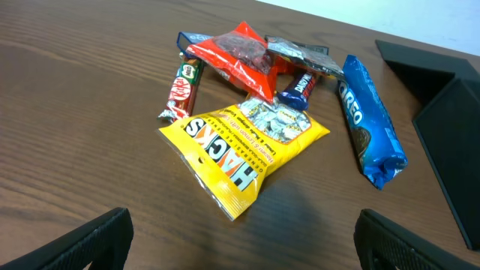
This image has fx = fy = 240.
After trading the spots of the KitKat bar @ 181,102 and the blue Oreo pack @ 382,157, which way would the KitKat bar have moved in the picture, right or left? -> right
A scanner reads this picture one horizontal line at a time, beginning with the top line. Which of the KitKat bar or the blue packet @ 187,38 does it reach first? -> the blue packet
If the image is covered over from the top downward, is the KitKat bar hidden before the blue packet @ 187,38? -> no
From the camera's view, which side of the KitKat bar faces away from the blue Oreo pack, right or left, so a sideways reach there won't hit the blue Oreo pack? -> left
